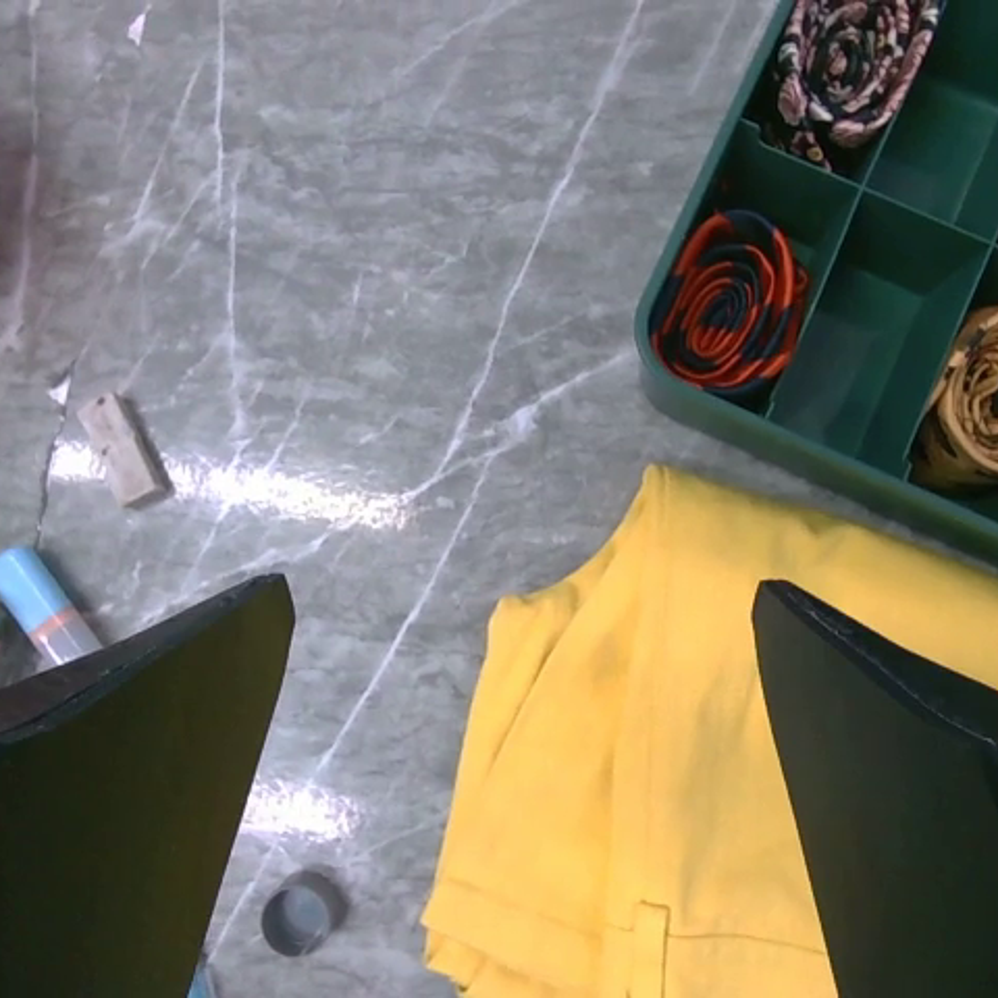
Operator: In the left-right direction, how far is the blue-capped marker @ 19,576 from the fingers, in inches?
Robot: Best guess: 9.5 inches to the left.
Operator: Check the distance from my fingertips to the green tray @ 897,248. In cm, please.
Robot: 30.8 centimetres in a straight line.
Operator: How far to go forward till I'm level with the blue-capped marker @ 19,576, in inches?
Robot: About 5.1 inches along the axis.
